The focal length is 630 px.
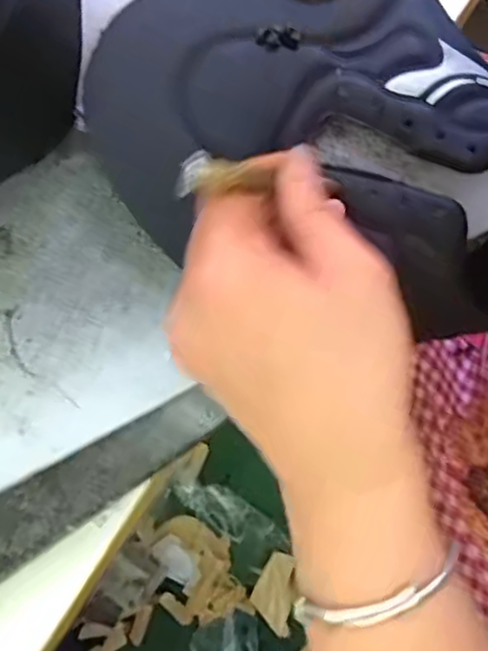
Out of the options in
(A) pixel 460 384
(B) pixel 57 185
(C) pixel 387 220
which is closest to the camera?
(C) pixel 387 220

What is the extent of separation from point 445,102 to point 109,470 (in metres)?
0.226

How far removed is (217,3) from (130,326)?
153 millimetres

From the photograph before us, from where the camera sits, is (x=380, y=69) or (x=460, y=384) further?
(x=460, y=384)

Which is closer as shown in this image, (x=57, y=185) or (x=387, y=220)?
(x=387, y=220)

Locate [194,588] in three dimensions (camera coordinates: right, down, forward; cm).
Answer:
(-6.2, 37.2, 105.6)

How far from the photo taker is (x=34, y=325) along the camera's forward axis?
297 mm

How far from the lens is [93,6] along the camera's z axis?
0.299 metres

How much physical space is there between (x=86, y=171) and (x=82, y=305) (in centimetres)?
6.1

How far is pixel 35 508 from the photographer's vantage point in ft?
1.054

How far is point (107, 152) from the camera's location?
10.99 inches

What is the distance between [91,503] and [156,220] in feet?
0.429

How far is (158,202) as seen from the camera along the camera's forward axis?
27.7 centimetres

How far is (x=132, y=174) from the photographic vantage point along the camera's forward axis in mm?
277

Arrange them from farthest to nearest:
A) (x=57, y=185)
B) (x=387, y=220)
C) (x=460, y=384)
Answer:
(x=460, y=384), (x=57, y=185), (x=387, y=220)

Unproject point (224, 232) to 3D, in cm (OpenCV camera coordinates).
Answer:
(-0.6, -3.3, 21.7)

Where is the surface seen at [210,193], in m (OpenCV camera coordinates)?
(-0.012, -0.049, 0.229)

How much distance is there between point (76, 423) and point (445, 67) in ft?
0.741

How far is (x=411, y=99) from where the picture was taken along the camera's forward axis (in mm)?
267

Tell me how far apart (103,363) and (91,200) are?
2.86 inches

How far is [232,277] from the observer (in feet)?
0.701

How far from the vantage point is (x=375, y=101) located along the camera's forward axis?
267mm
